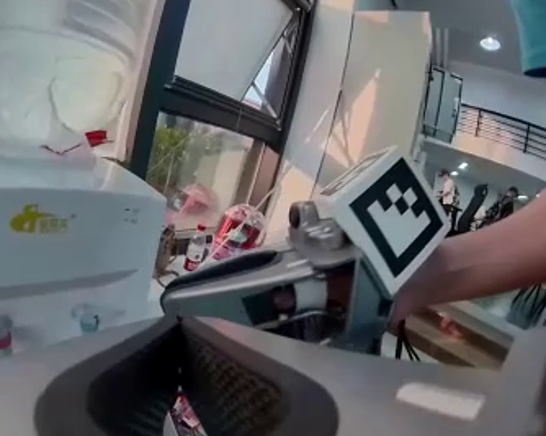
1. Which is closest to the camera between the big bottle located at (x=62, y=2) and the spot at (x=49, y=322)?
the big bottle located at (x=62, y=2)
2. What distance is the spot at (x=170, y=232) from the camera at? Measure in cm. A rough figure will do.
92 centimetres
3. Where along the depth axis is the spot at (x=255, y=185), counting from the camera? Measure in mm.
1605 millimetres
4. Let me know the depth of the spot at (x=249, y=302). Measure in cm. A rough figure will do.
15 centimetres
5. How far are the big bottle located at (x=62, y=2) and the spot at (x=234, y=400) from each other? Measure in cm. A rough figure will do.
31 centimetres
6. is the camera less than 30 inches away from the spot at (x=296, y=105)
nope
